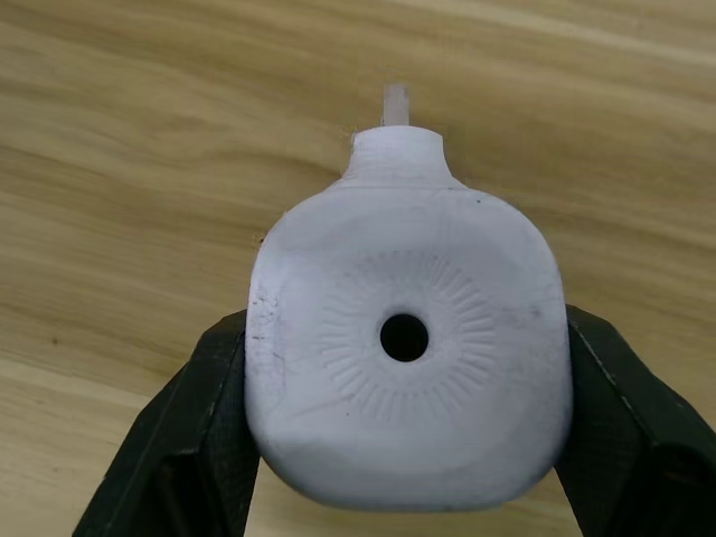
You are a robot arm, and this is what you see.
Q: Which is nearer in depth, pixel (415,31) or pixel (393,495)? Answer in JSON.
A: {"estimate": "pixel (393,495)"}
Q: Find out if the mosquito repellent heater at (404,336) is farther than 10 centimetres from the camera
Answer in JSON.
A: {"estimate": false}
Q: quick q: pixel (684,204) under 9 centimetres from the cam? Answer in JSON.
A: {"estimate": false}
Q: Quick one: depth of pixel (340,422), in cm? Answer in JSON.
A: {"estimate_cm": 7.0}
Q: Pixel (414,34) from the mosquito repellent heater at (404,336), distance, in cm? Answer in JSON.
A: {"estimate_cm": 10.3}
